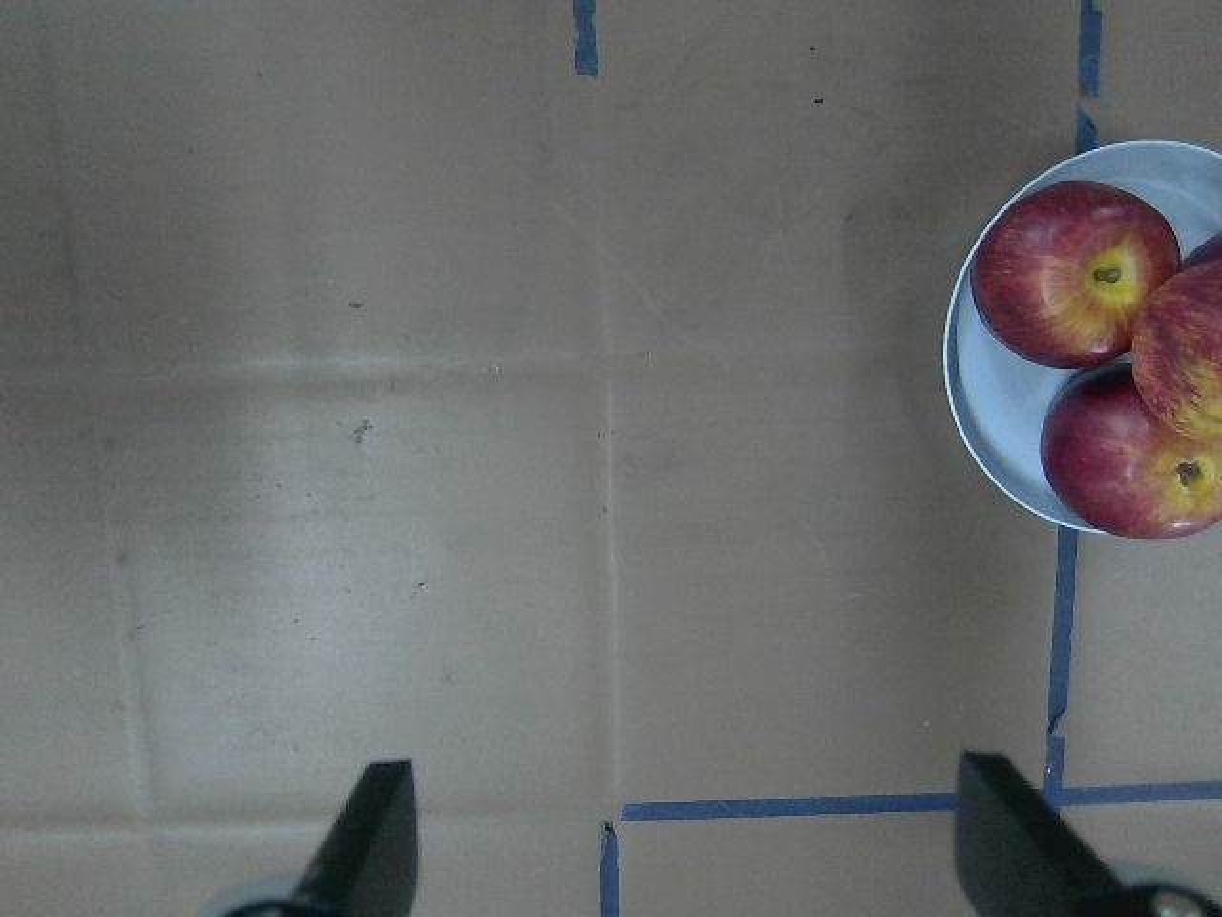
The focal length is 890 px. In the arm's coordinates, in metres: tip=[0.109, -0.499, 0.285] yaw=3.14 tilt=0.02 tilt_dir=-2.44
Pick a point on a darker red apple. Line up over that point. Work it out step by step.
Darker red apple: pixel (1177, 333)
Spot straight below the gripper: (633, 525)
Error right in the image ≈ 0.203 m
Error up in the image ≈ 0.084 m
Image right, in the arm's axes = (cos(yaw), sin(yaw)) = (cos(3.14), sin(3.14)) = (-1.000, 0.002)
Image up, in the arm's axes = (-sin(yaw), cos(yaw)) = (-0.002, -1.000)
Move = error right × image right + error up × image up = 0.203 × (-1.000, 0.002) + 0.084 × (-0.002, -1.000) = (-0.203, -0.084) m
Target = tip + move = (0.109, -0.499) + (-0.203, -0.084) = (-0.094, -0.583) m
Length of the move = √((-0.203)² + (-0.084)²) = 0.220 m
Already lined up (within 0.02 m)? 0.220 ≥ 0.02, so no
